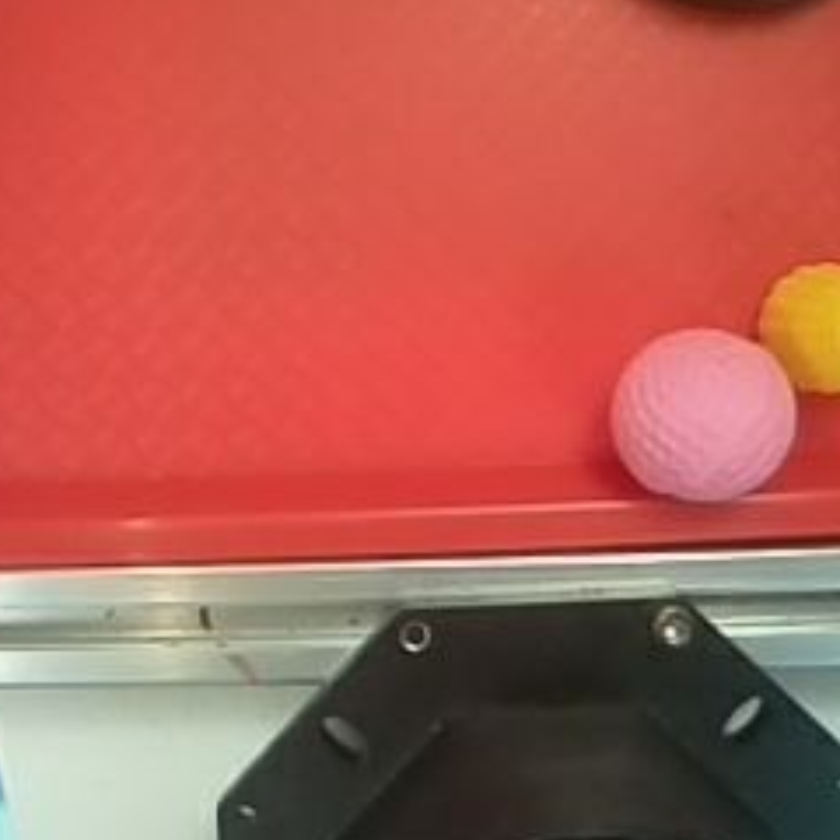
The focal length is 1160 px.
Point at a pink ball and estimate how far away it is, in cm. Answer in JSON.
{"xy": [705, 400], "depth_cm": 25.9}
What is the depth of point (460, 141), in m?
0.289
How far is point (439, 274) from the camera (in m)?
0.288
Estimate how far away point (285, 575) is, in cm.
28.1
